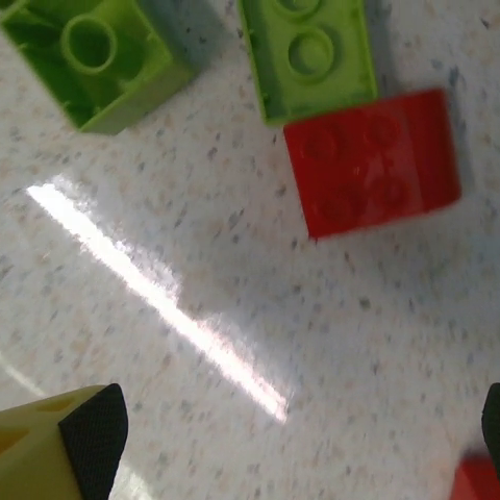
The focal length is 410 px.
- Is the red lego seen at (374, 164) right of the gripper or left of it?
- right
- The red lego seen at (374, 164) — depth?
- 10.8 cm
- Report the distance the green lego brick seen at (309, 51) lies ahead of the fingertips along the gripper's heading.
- 5.4 cm
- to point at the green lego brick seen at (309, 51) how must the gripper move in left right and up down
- 0.1 cm right, then 7.3 cm up
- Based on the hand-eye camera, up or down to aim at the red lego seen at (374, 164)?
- up
